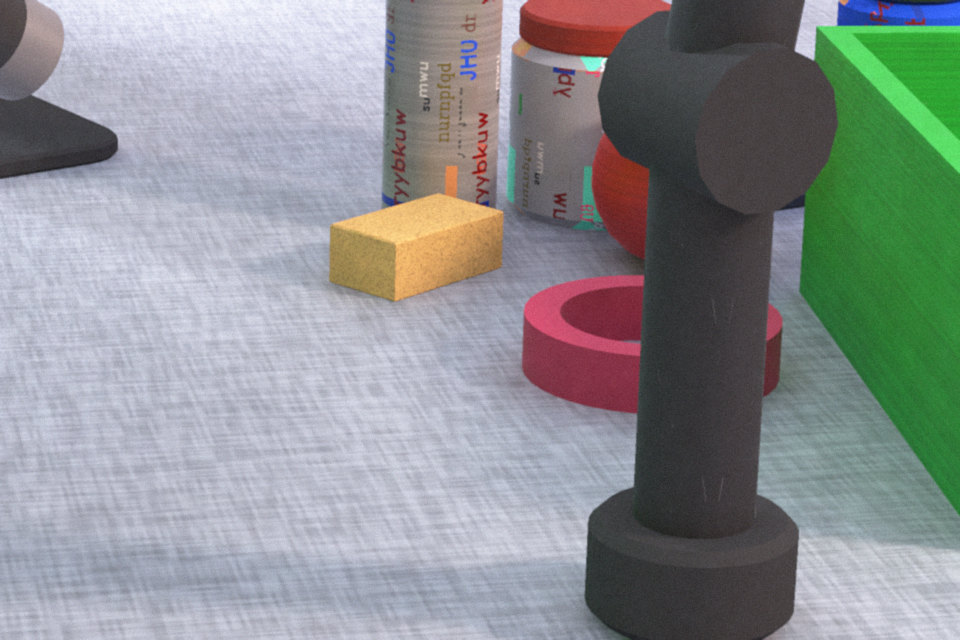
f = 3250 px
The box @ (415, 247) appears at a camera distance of 140 cm.
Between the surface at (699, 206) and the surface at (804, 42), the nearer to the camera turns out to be the surface at (699, 206).
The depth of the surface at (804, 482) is 121 cm.
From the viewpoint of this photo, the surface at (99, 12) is 190 cm away.
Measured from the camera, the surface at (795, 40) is 103 cm away.
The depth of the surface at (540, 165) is 151 cm.
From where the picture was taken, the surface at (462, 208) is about 145 cm away.
